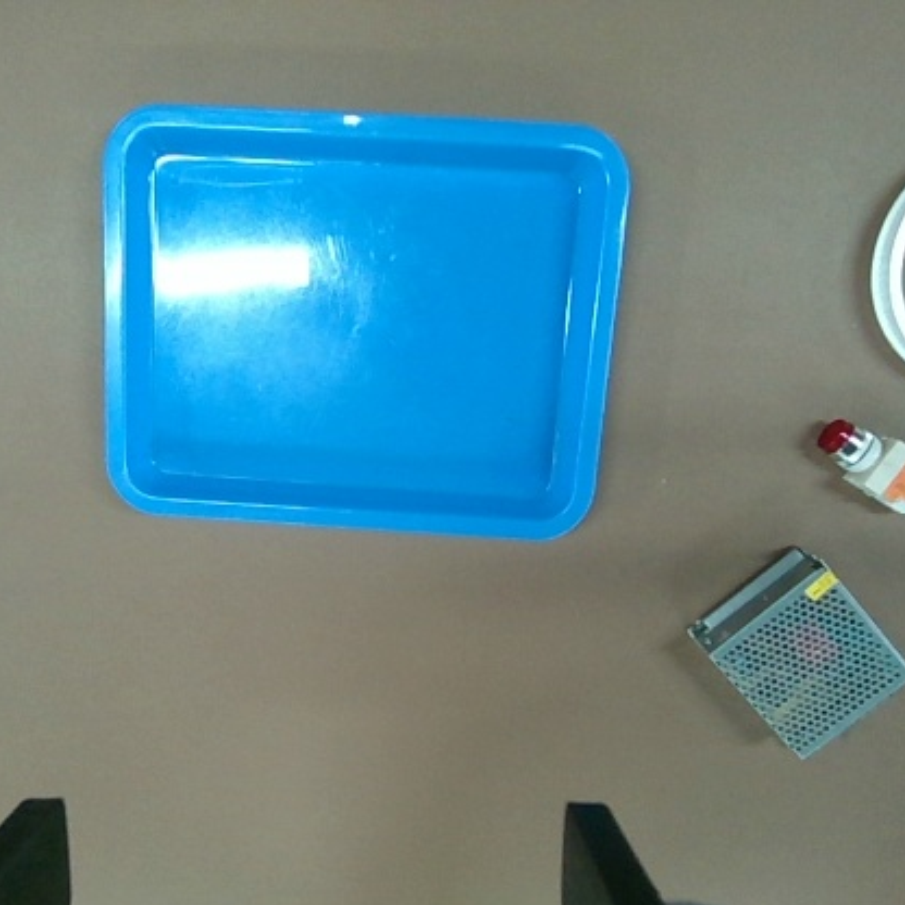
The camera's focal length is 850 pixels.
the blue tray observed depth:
571 millimeters
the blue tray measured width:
330 millimeters
